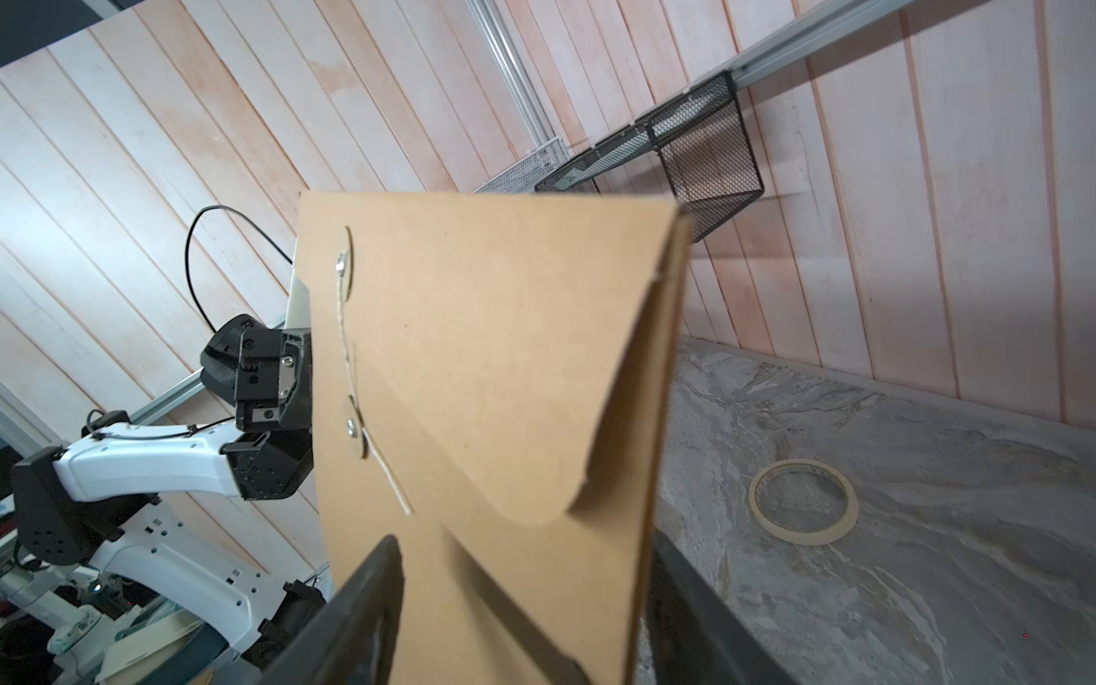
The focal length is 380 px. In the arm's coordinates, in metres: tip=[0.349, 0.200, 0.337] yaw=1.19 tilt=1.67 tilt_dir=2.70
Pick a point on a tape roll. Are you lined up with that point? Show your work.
Tape roll: pixel (802, 537)
Going straight down, the gripper lands at: (528, 556)
Error right in the image ≈ 0.121 m
Error up in the image ≈ 0.213 m
Image right, in the arm's axes = (cos(yaw), sin(yaw)) = (cos(1.19), sin(1.19)) = (0.372, 0.928)
Image up, in the arm's axes = (-sin(yaw), cos(yaw)) = (-0.928, 0.372)
Move = error right × image right + error up × image up = 0.121 × (0.372, 0.928) + 0.213 × (-0.928, 0.372) = (-0.153, 0.192) m
Target = tip + move = (0.349, 0.200) + (-0.153, 0.192) = (0.196, 0.392) m
Length of the move = √((-0.153)² + 0.192²) = 0.246 m
Lined up (within 0.02 m)? 0.246 ≥ 0.02, so no
